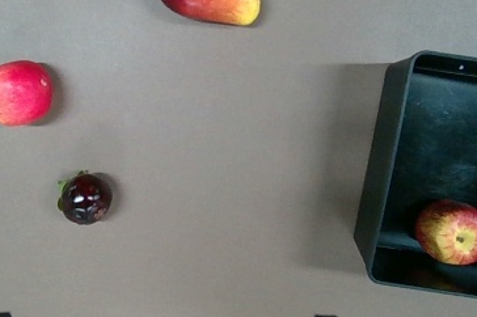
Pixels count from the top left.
The distance between the camera and the plum at (87, 198) comes out to 58.7 centimetres.
Side to side, the width of the plum at (87, 198) is about 5.6 centimetres.
